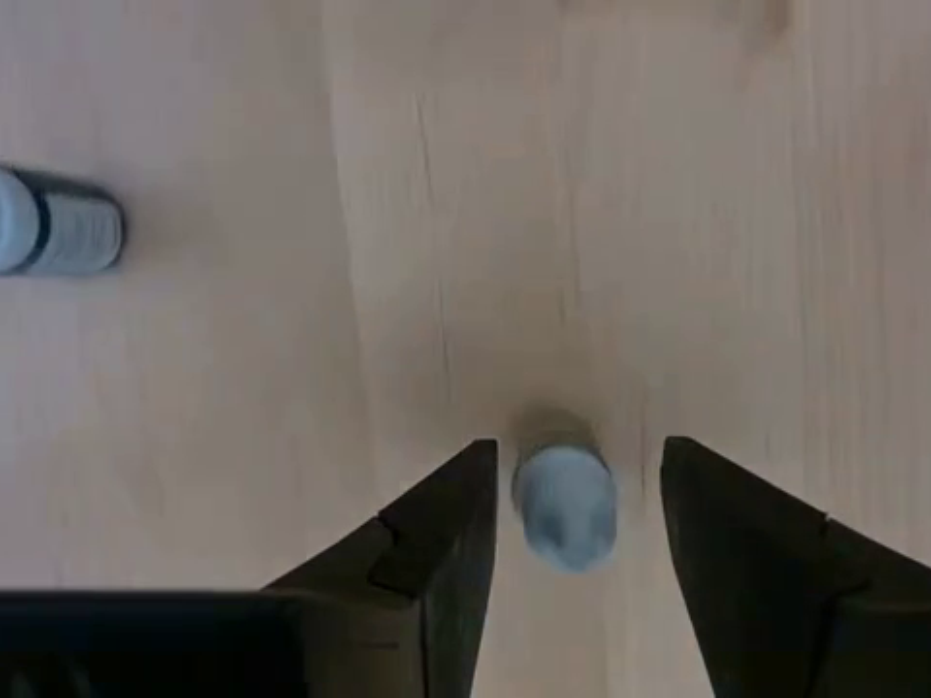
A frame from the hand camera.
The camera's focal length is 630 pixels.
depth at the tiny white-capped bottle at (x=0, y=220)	3.8 inches
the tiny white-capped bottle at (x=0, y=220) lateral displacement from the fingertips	Left 3.7 inches
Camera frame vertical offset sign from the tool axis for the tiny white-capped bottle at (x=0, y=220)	Up
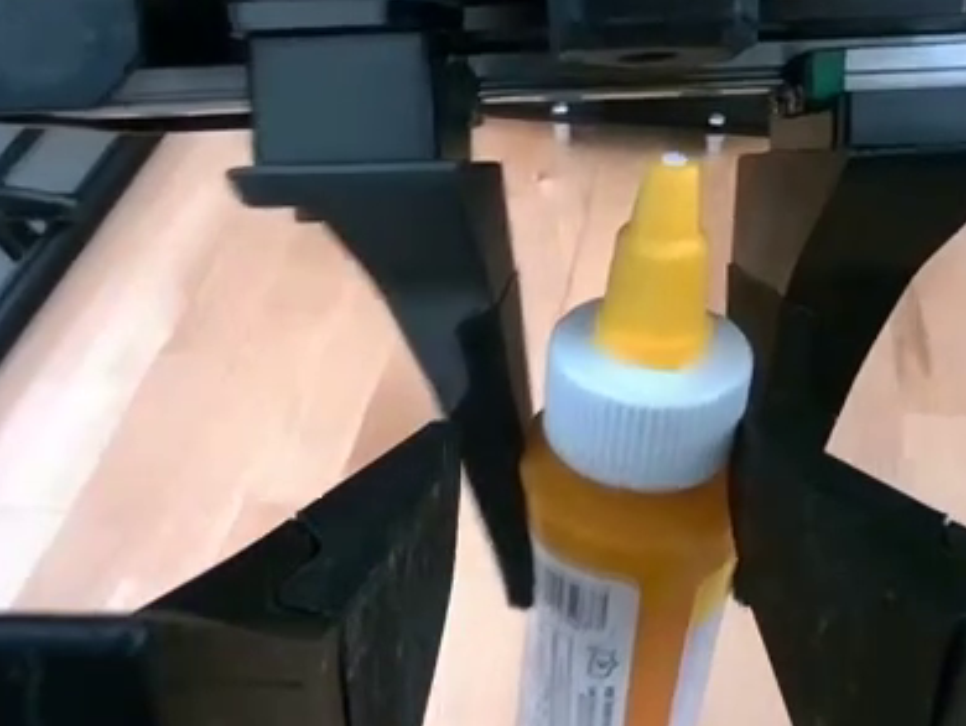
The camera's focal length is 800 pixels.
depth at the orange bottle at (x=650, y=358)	4.0 inches
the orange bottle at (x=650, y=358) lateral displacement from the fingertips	Right 0.2 inches
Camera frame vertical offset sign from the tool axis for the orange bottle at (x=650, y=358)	Up
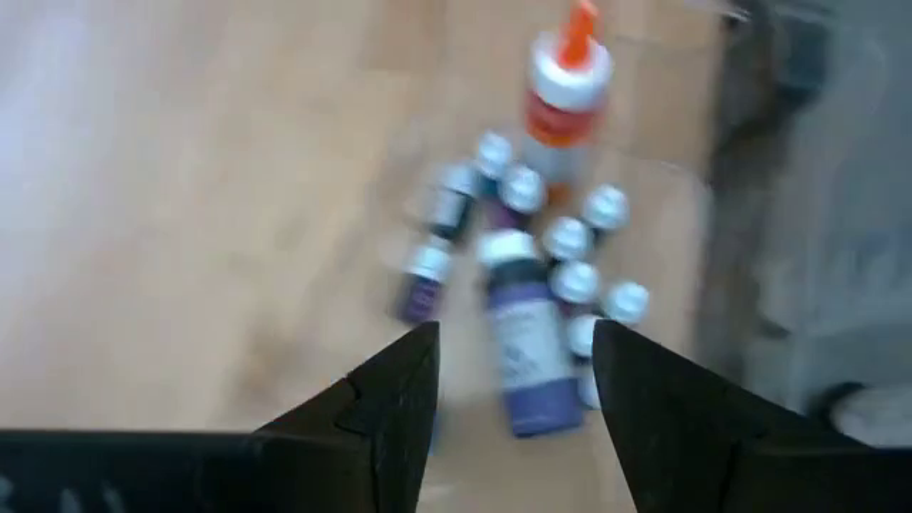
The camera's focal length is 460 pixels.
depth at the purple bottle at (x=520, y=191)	8.7 inches
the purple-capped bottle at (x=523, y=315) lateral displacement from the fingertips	Right 0.7 inches
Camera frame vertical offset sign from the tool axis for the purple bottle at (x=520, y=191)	Up
